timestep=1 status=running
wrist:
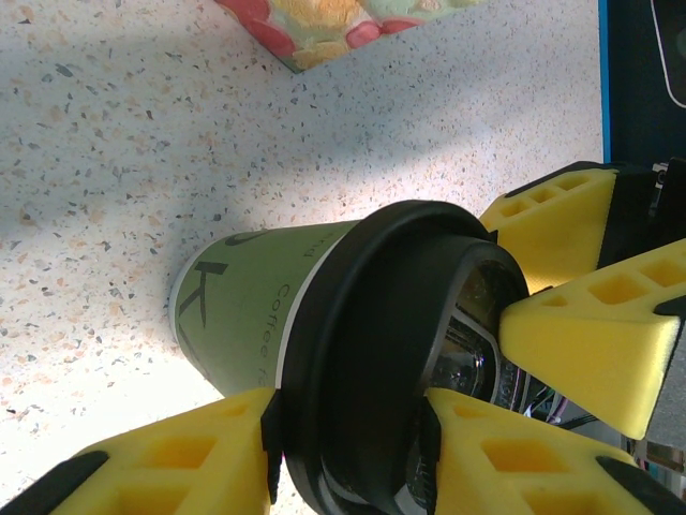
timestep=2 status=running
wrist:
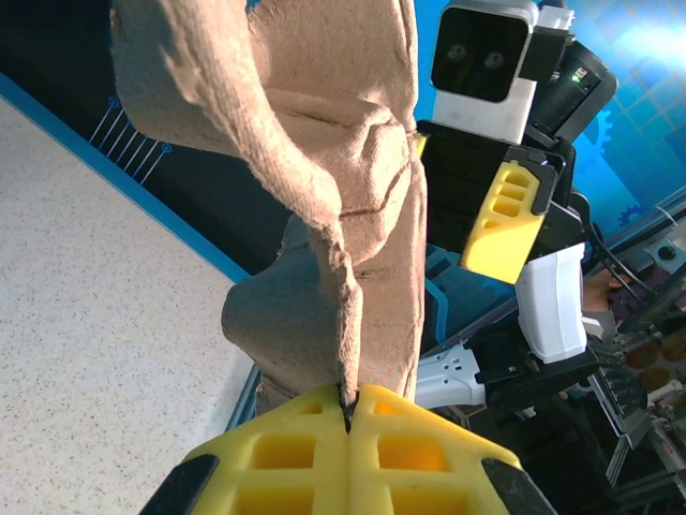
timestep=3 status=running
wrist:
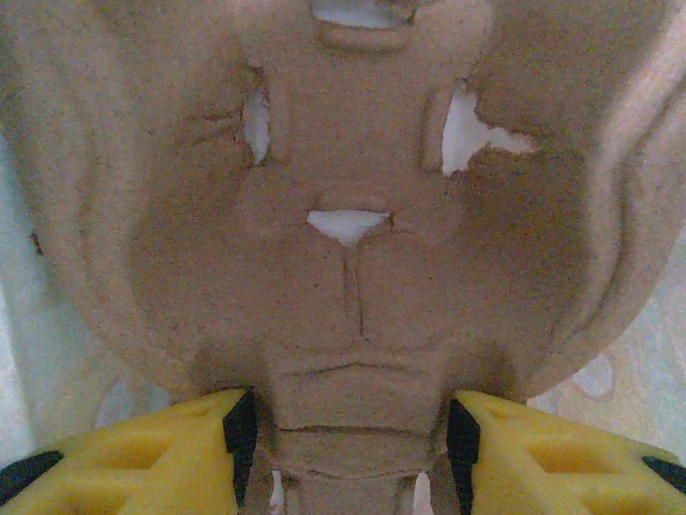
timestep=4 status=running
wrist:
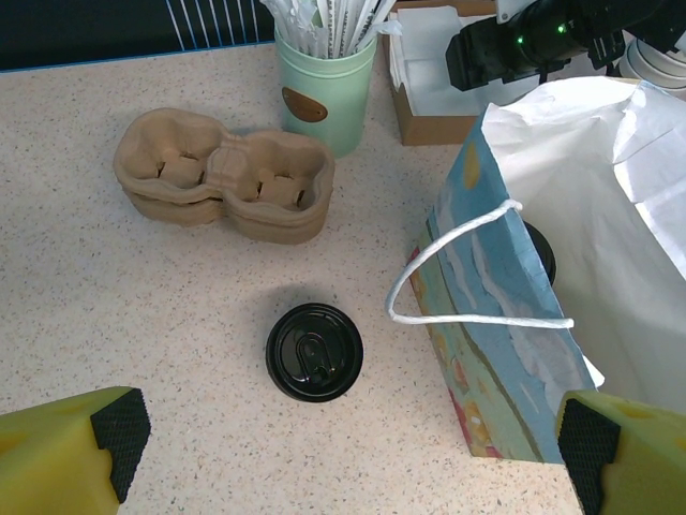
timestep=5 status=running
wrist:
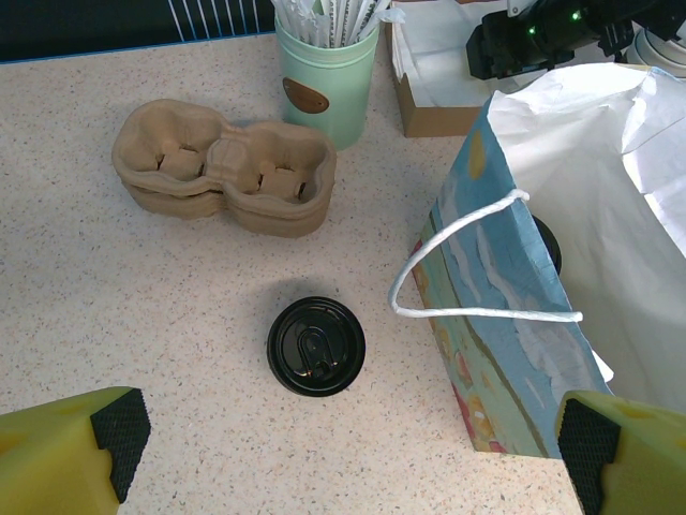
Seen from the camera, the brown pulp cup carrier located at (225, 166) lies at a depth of sixteen inches.
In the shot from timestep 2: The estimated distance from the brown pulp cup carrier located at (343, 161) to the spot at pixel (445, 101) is seven inches.
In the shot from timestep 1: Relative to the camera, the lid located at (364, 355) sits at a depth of three inches.
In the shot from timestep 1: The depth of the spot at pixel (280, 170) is eight inches.
